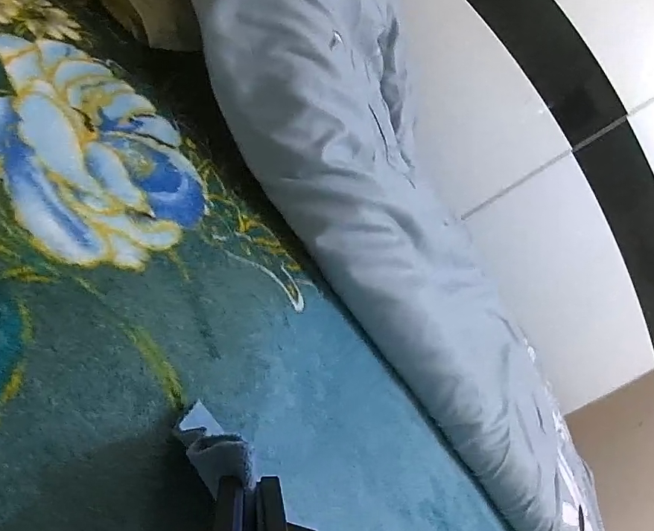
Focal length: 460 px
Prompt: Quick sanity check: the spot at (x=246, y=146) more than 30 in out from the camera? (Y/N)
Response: N.

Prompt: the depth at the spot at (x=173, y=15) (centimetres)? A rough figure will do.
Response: 36 cm.

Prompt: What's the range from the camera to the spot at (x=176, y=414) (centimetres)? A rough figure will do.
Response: 18 cm.

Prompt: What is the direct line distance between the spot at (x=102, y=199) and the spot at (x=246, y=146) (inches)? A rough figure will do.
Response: 6 in.

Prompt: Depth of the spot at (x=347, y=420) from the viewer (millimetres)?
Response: 289 mm.

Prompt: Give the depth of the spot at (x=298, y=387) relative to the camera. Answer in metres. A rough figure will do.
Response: 0.26 m.

